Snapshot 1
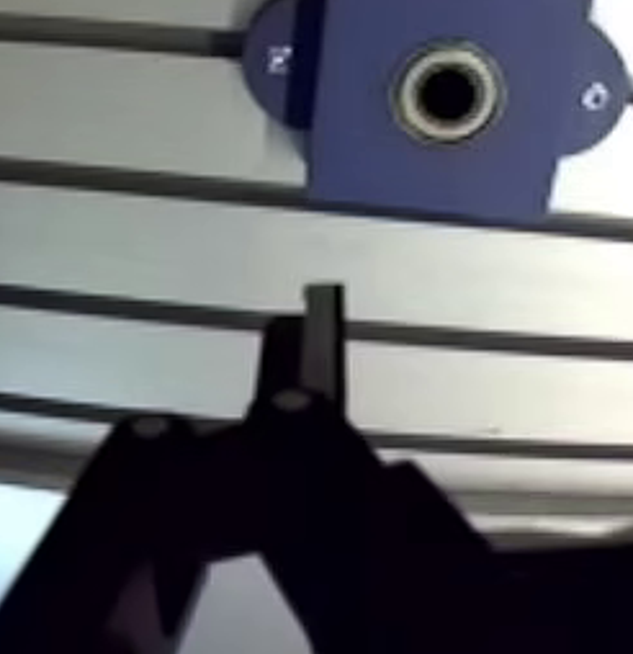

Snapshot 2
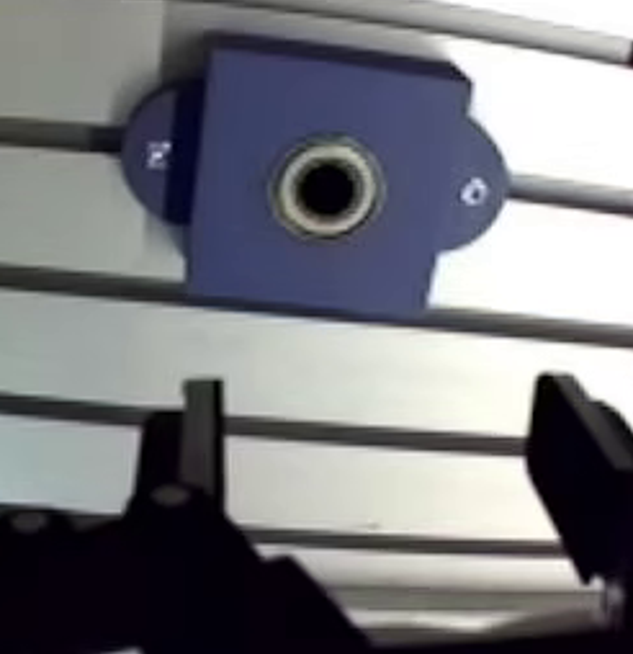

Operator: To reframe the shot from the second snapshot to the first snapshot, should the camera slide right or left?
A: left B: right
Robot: A
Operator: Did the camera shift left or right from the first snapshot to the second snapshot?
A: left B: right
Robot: B
